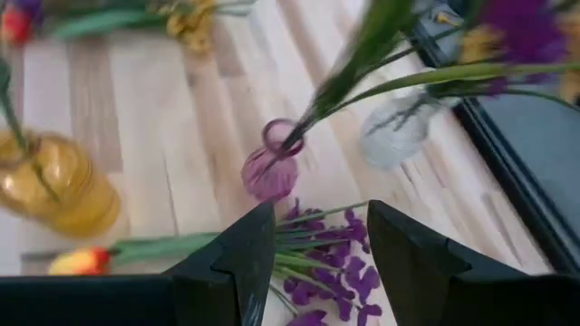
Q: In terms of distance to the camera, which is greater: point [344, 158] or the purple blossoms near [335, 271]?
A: point [344, 158]
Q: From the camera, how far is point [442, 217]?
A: 0.389 m
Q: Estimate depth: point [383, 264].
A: 0.090 m
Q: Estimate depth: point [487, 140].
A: 0.452 m
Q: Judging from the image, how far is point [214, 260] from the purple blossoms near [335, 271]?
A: 0.275 m
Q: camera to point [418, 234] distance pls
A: 0.076 m
